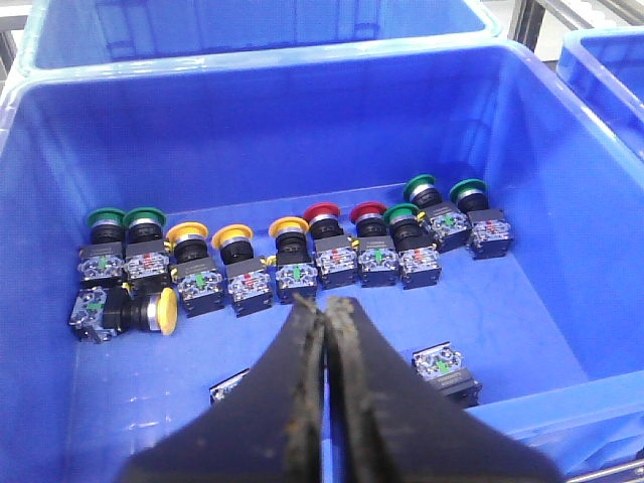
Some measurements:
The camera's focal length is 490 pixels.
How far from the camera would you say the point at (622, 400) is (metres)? ~0.227 metres
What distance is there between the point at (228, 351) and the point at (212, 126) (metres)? ~0.193 metres
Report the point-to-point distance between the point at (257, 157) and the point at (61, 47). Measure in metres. ~0.215 metres
